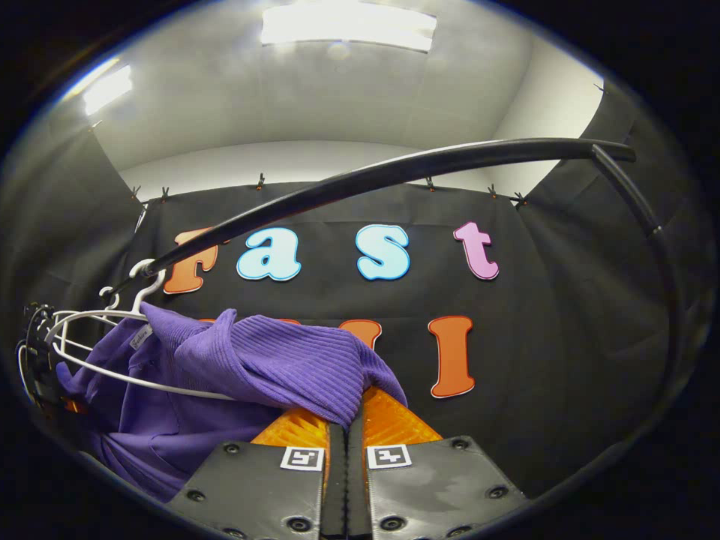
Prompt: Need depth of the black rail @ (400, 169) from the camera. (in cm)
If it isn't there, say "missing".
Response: roughly 14.4 centimeters

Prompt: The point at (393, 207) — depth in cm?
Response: roughly 103.6 centimeters

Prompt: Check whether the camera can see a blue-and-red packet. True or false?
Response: false

